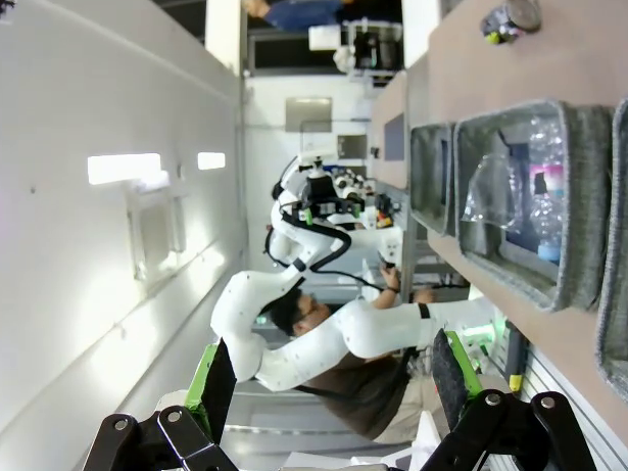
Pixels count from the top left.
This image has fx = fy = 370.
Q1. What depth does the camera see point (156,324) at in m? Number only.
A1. 2.92

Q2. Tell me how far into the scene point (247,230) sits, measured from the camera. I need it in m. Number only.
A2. 6.40

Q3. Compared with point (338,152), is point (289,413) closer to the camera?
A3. Yes

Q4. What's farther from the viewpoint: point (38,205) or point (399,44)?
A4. point (399,44)

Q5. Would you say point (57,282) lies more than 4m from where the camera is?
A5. No

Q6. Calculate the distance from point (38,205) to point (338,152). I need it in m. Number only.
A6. 5.32

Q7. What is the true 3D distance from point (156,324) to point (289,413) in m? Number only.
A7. 1.89

